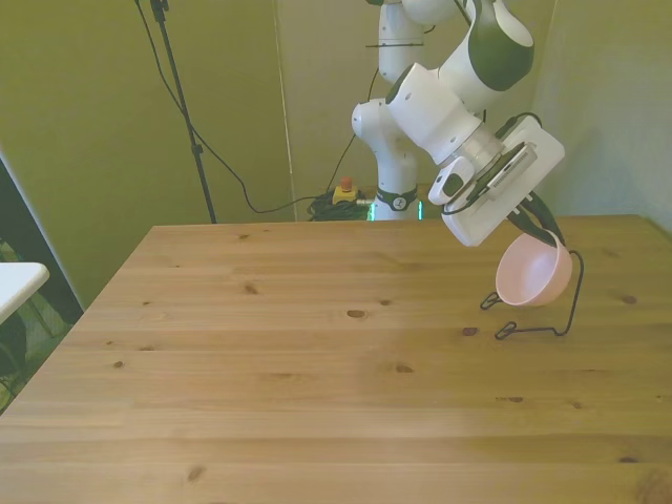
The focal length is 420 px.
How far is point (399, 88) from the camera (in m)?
0.578
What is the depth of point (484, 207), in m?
0.608
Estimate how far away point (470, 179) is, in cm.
58.6
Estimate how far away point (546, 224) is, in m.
0.617
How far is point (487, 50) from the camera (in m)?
0.548
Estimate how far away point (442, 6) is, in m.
0.694
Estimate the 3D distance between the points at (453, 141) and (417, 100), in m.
0.075
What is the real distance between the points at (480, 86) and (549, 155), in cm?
14.2
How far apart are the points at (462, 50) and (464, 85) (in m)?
0.046
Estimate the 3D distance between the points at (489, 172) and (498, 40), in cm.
17.0
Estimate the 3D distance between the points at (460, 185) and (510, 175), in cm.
8.1
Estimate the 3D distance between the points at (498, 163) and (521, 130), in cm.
6.1
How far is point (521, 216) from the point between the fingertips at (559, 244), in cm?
7.7
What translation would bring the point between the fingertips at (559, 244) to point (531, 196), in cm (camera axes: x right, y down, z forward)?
-4.9, -6.9, -1.7
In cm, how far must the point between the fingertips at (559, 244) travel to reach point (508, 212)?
9.6
